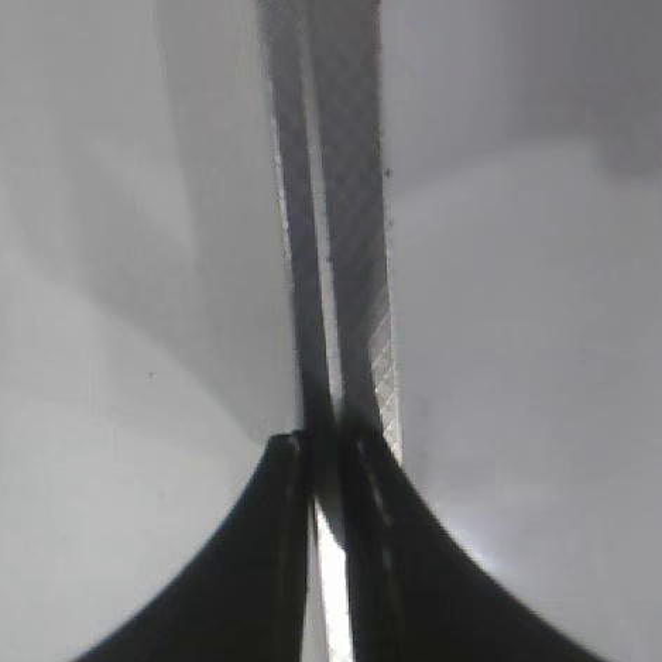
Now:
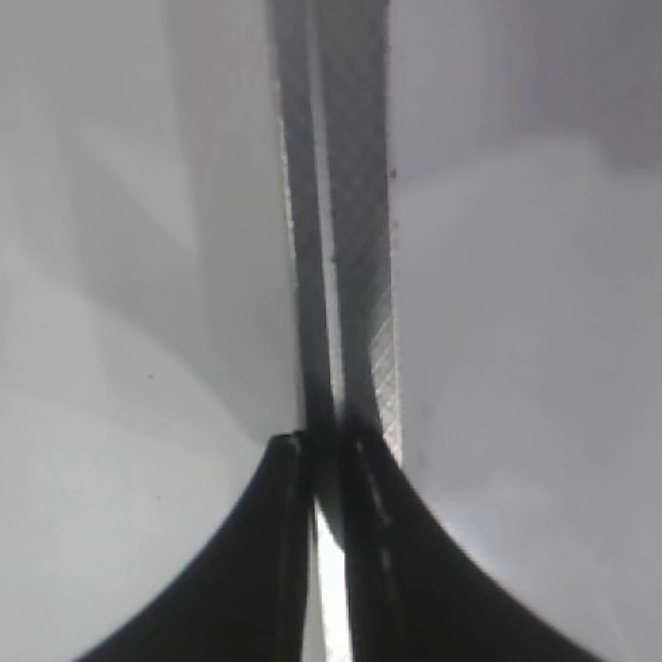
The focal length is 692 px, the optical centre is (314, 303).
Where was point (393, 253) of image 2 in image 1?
[389, 255]
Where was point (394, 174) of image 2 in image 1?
[389, 173]
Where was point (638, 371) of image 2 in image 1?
[635, 374]
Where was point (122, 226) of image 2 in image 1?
[121, 228]
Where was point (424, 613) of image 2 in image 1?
on the gripper
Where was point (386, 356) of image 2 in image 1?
[383, 355]
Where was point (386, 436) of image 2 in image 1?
[385, 435]
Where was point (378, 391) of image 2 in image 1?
[377, 390]
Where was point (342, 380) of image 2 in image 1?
[340, 379]
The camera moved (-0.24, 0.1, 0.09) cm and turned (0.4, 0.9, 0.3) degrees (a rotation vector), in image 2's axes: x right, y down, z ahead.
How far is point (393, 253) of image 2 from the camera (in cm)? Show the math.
In image 1: (389, 255)
Lens distortion: small
Corrected for the turn = (389, 255) rotated by (-0.4, -0.9, -0.3) degrees = (378, 260)
Parallax in x = 378 − 393 = -15 px
Pixels from centre = 378 − 314 = 64 px
Depth = (focal length × move right − pixels from centre × move ahead) ÷ parallax = (692 × (-0.24) − 64 × 0.09) ÷ (-15) = (-166.08 − 5.76) ÷ (-15) = -171.84 ÷ (-15) = 11.5 cm
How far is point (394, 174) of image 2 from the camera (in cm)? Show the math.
In image 1: (389, 173)
Lens distortion: small
Corrected for the turn = (389, 173) rotated by (-0.4, -0.9, -0.3) degrees = (377, 178)
Parallax in x = 377 − 394 = -17 px
Pixels from centre = 377 − 314 = 63 px
Depth = (focal length × move right − pixels from centre × move ahead) ÷ parallax = (692 × (-0.24) − 63 × 0.09) ÷ (-17) = (-166.08 − 5.67) ÷ (-17) = -171.75 ÷ (-17) = 10.1 cm
